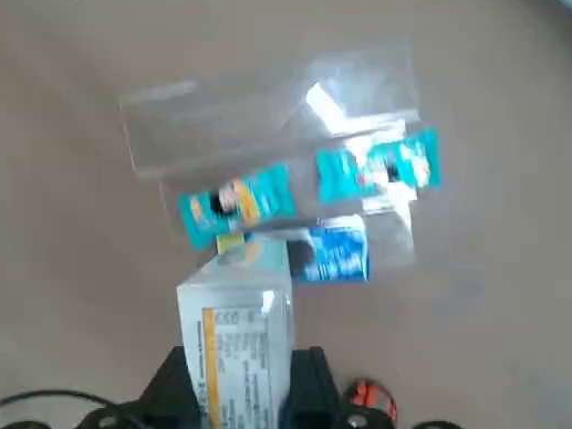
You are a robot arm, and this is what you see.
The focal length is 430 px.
(1) How far does the camera sit from point (42, 175)?
A. 14 inches
B. 24 inches
C. 8 inches
Solution: B. 24 inches
(2) How far does the camera sit from point (56, 83)?
A. 88 inches
B. 23 inches
C. 45 inches
Solution: B. 23 inches
(3) How far does the camera sit from point (569, 401)?
A. 45 inches
B. 23 inches
Solution: B. 23 inches
(4) How far does the camera sit from point (481, 301)?
A. 36 inches
B. 22 inches
Solution: B. 22 inches
